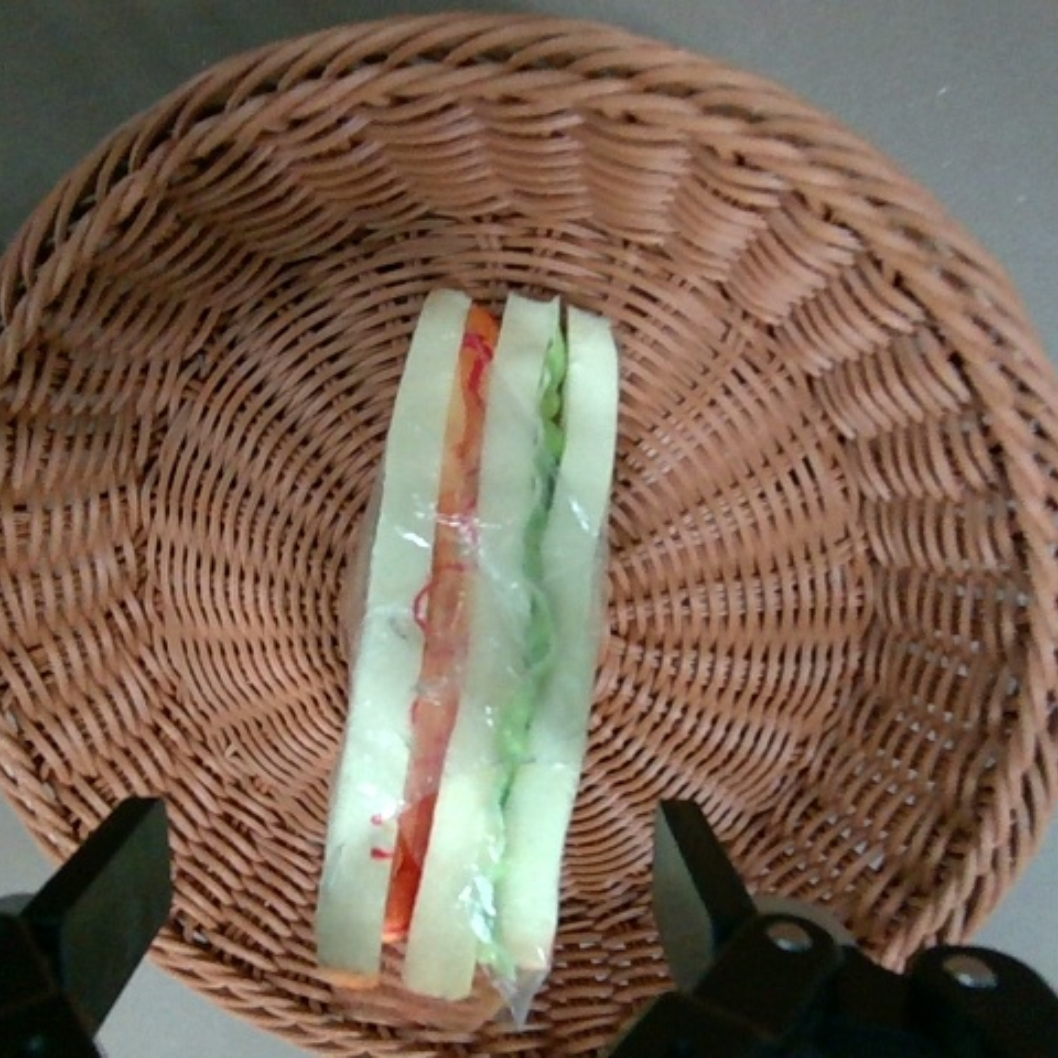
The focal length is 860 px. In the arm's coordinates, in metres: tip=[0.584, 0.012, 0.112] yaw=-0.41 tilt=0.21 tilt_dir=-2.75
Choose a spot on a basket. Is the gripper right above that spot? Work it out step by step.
Basket: at (860, 563)
Where the gripper would land: (418, 814)
Error right in the picture ≈ 0.103 m
Error up in the picture ≈ 0.022 m
Picture right, in the arm's axes = (cos(yaw), sin(yaw)) = (cos(-0.41), sin(-0.41)) = (0.917, -0.399)
Picture up, in the arm's axes = (-sin(yaw), cos(yaw)) = (0.399, 0.917)
Move = error right * picture right + error up * picture up = 0.103 * (0.917, -0.399) + 0.022 * (0.399, 0.917) = (0.103, -0.021) m
New position = tip + move = (0.584, 0.012) + (0.103, -0.021) = (0.687, -0.009) m
Distance to move = sqrt(0.103^2 + (-0.021)^2) = 0.105 m
Lined up (within 0.02 m)? 0.105 >= 0.02, so no
